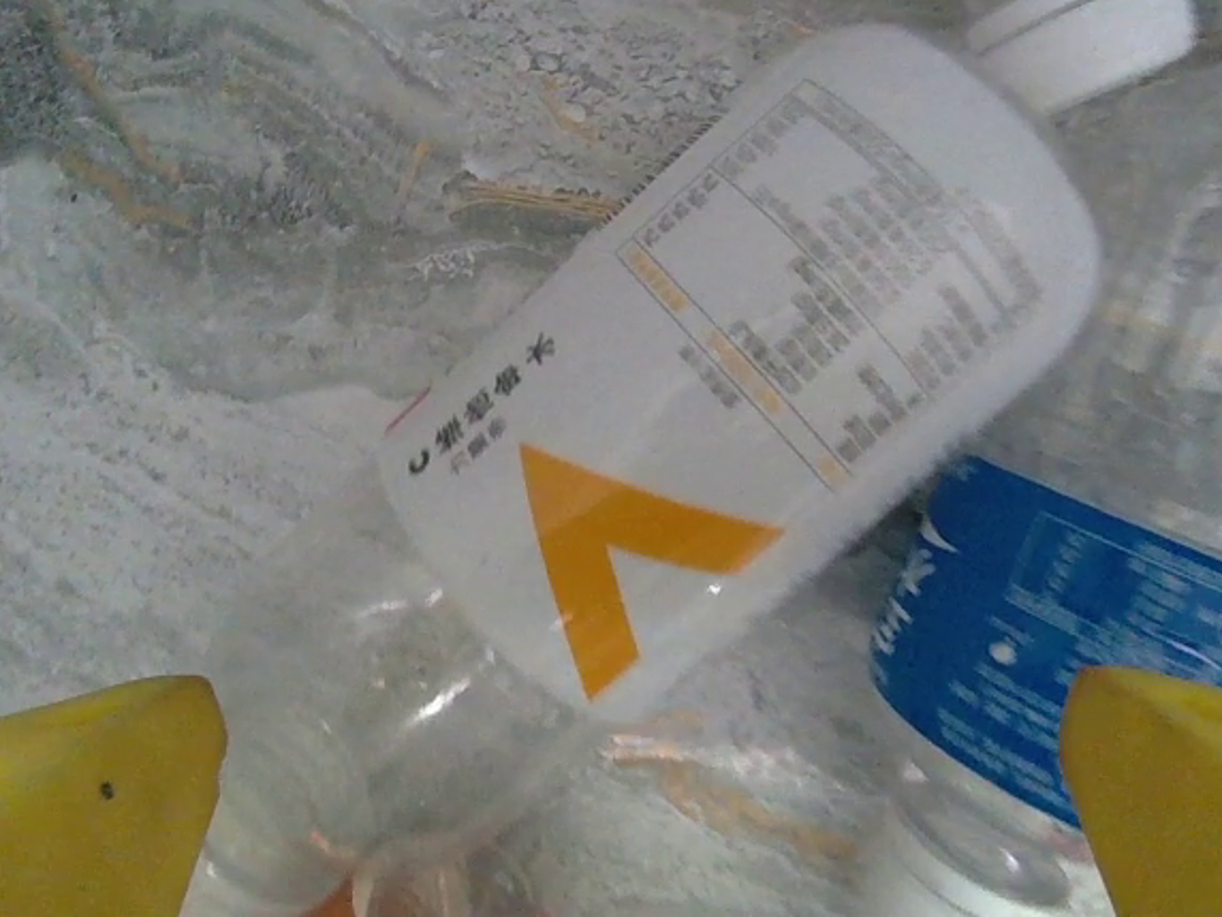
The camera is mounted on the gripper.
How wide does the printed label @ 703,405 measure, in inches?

2.3 inches

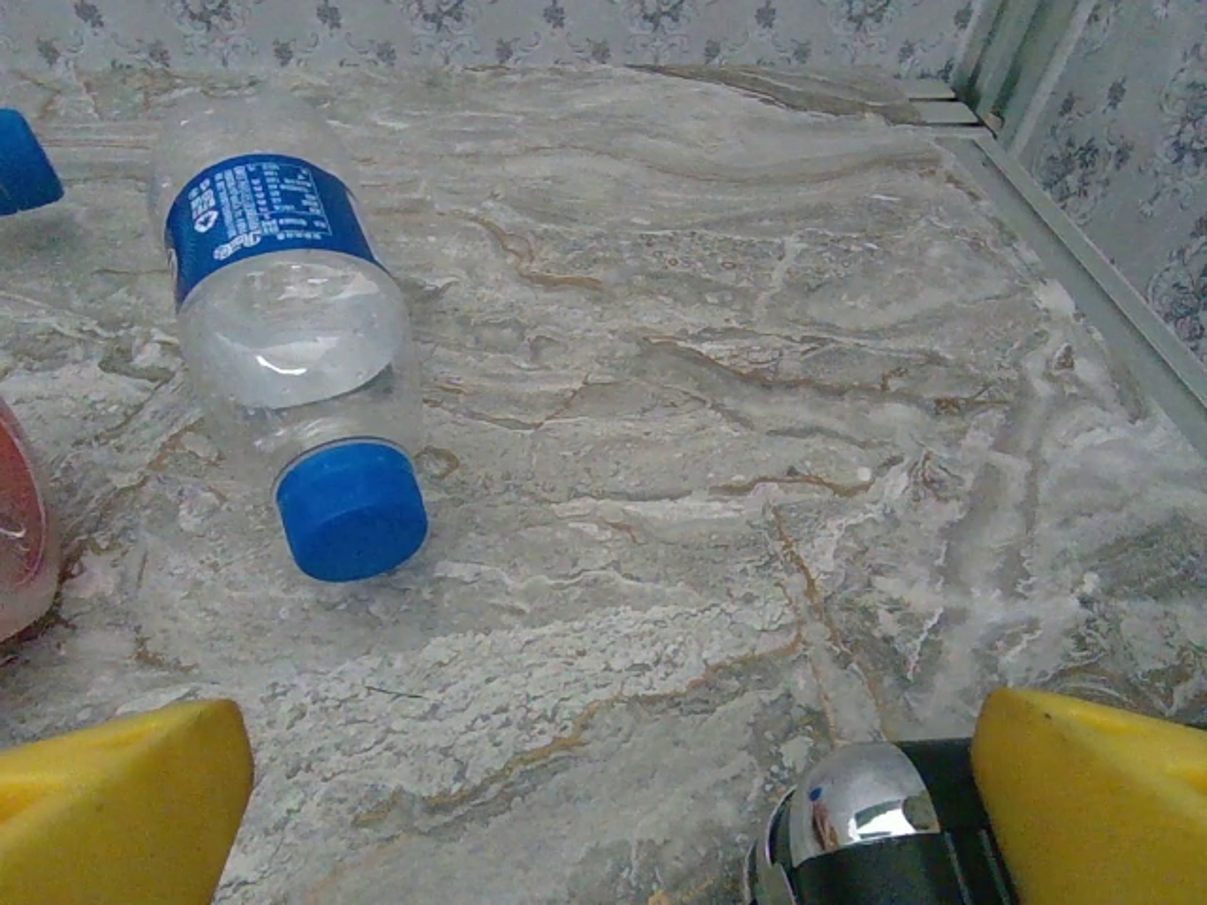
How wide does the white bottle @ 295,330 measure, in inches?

2.1 inches

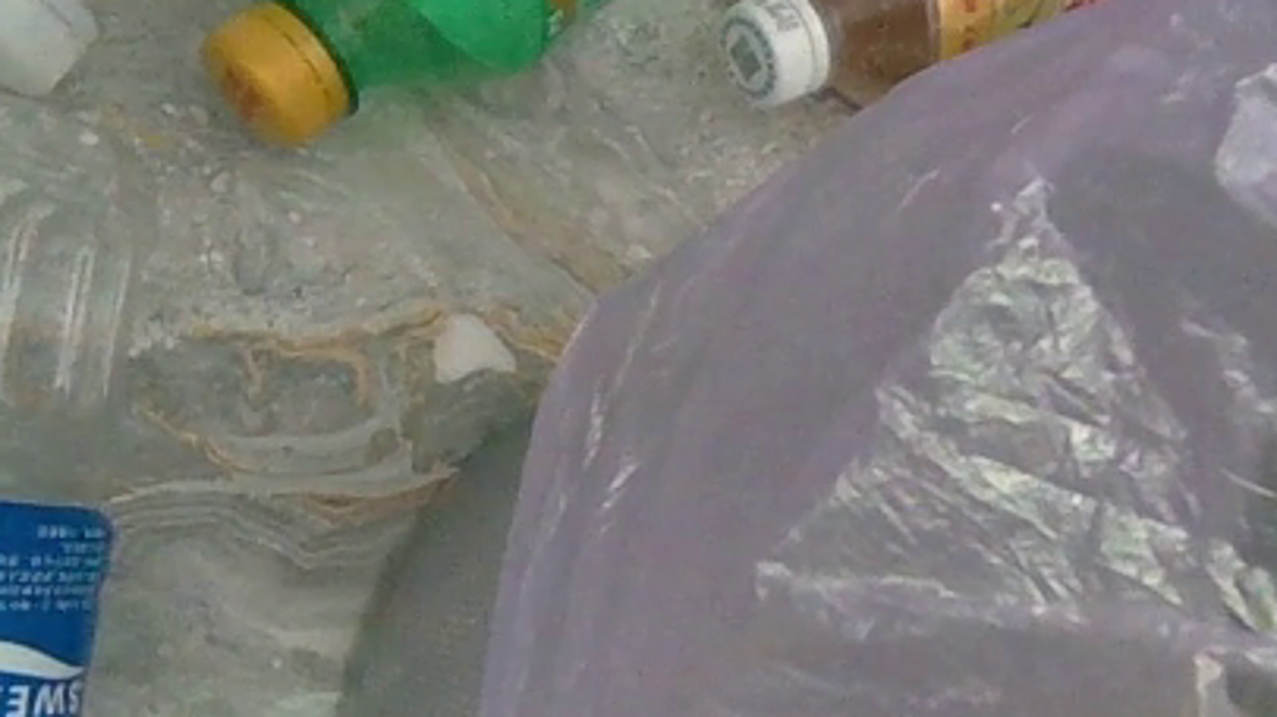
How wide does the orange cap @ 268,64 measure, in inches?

0.9 inches

